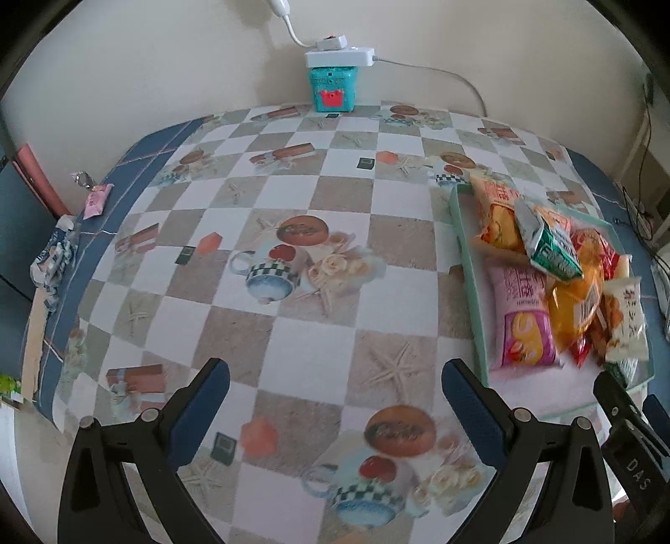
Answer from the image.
1. Point (376, 200) vs point (338, 455): is the first one farther from the camera? Yes or no?
yes
2. Point (325, 417) vs point (466, 215): is the first one farther from the camera? Yes or no?
no
3. How far apart, point to point, are point (376, 200) and point (261, 420)? Report lengths in centimetres. Digits only.
24.1
4. I'm wondering how far point (518, 294) is from point (466, 215). Report lengths in centimetres. Digits only.
11.7
5. Tell me the distance from the viewpoint to point (518, 294). Report lengths in centimetres. Digits only.
16.3
